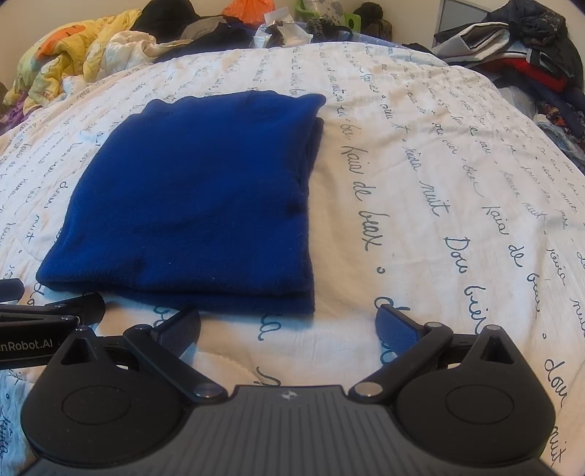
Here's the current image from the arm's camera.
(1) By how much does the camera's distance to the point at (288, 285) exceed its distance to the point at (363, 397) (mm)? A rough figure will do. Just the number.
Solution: 83
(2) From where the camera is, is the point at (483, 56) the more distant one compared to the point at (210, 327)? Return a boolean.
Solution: true
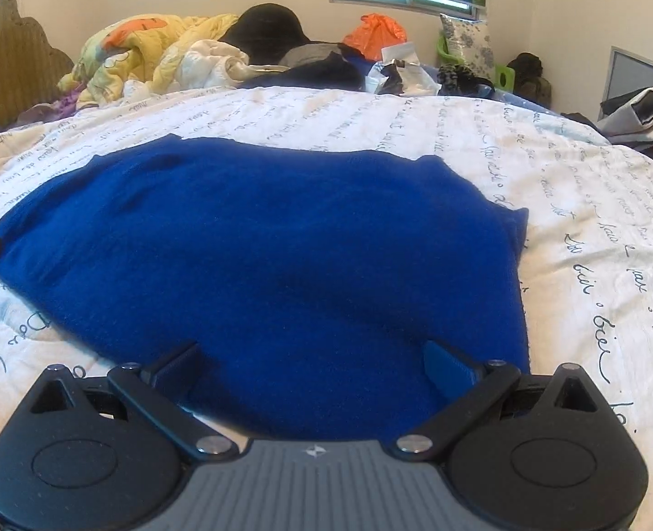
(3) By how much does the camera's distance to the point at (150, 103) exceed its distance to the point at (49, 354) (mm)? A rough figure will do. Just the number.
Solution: 459
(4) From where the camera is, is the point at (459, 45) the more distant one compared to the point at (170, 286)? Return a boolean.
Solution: true
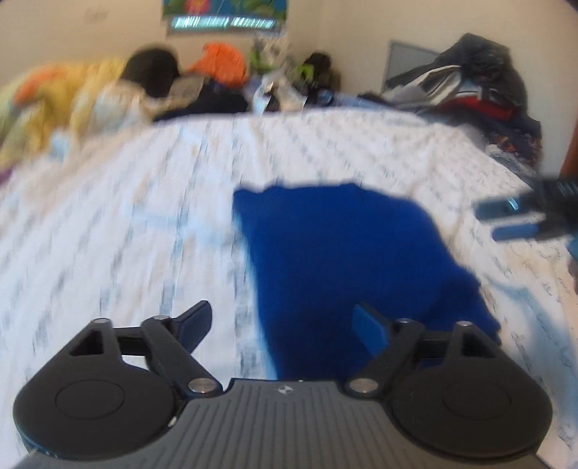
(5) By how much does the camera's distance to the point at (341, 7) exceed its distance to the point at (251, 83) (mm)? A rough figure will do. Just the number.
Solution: 771
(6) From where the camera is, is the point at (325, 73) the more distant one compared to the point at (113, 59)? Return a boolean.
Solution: true
